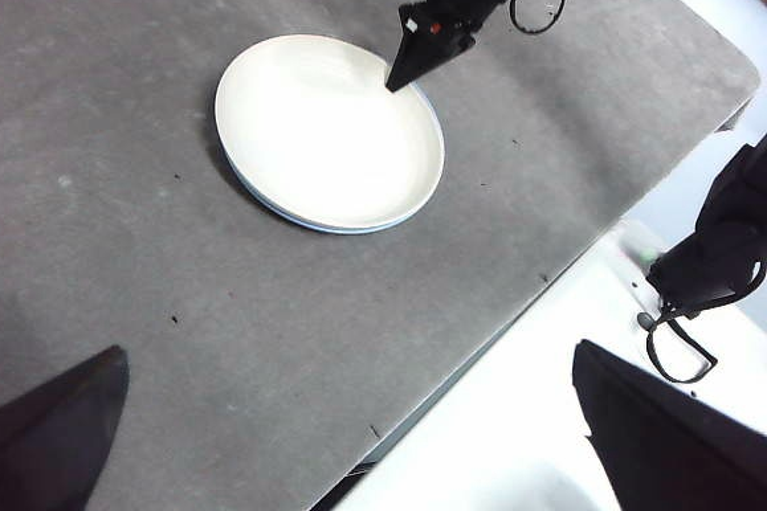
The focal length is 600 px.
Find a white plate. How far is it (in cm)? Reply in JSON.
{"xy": [338, 154], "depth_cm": 53.3}
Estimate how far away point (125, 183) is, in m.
0.46
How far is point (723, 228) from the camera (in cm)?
48.6
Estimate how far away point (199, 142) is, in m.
0.51
